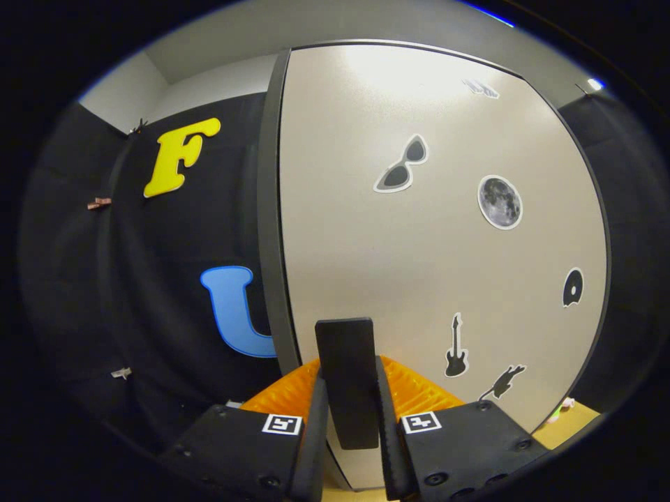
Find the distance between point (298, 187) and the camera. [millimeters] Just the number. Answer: 149
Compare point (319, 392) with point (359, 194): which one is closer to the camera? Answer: point (319, 392)
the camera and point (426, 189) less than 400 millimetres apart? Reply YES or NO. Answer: YES
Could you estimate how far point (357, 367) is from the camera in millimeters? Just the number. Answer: 101
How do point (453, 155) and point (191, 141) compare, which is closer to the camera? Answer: point (453, 155)
